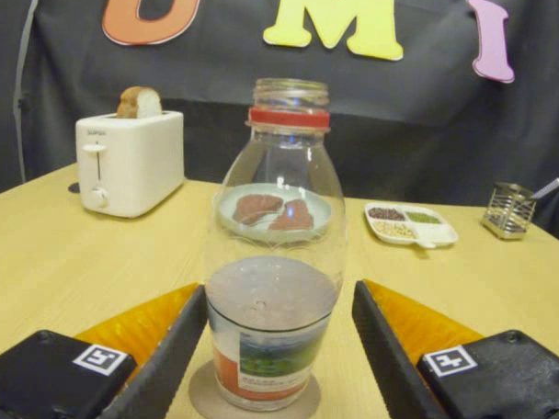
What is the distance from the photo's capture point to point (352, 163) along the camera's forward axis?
2.250 feet

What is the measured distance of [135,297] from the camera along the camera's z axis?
0.923 ft

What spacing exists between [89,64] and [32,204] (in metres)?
0.459

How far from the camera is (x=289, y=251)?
0.110m

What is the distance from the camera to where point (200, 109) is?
2.060 ft

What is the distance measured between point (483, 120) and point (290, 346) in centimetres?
82.3

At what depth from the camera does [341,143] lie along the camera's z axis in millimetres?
665

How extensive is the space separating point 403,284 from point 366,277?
52 millimetres

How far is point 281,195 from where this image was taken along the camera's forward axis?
0.107 metres

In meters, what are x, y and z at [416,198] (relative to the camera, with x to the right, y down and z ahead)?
(0.362, -0.022, 0.730)

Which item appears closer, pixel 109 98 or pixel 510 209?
pixel 510 209

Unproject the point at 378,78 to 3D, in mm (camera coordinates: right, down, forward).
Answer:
(235, -345, 603)

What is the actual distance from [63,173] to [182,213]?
0.354 meters

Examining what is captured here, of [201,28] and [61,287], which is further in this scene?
[201,28]

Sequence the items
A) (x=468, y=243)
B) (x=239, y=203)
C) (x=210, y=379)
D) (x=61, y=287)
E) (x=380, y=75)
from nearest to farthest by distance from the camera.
(x=239, y=203) < (x=210, y=379) < (x=61, y=287) < (x=468, y=243) < (x=380, y=75)

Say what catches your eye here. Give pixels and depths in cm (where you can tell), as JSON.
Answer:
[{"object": "bottle", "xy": [274, 246], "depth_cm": 10.9}, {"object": "table", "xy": [5, 274]}]

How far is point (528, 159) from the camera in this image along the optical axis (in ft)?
2.232

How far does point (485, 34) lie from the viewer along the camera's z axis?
51.9cm
